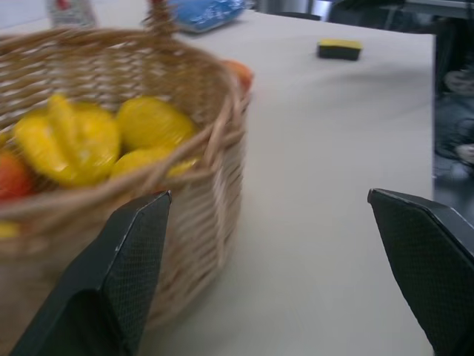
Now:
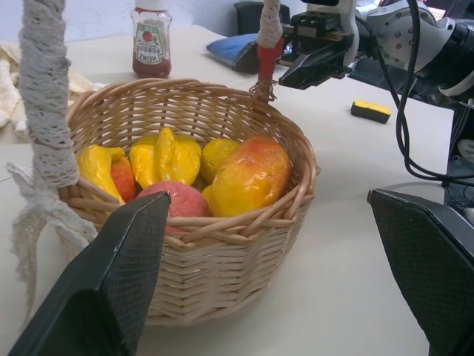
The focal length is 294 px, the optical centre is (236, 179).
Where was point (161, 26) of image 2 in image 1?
out of view
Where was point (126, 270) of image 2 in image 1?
on the gripper
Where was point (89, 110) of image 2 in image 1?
out of view
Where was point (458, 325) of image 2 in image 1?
on the gripper
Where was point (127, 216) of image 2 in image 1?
on the gripper
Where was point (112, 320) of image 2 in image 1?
on the gripper
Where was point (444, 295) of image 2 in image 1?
on the gripper
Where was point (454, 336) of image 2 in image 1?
on the gripper
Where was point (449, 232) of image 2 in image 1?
on the gripper
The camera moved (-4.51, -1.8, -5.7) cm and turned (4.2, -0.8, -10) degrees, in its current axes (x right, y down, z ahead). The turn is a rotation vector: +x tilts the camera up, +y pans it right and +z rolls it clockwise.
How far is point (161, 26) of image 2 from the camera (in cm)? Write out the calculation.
In image 1: out of view, so can't triangulate
Depth by eye ~ 49.1 cm
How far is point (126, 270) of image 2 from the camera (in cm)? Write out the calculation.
In image 1: it moves with the camera, so can't triangulate
Depth by eye ~ 6.5 cm
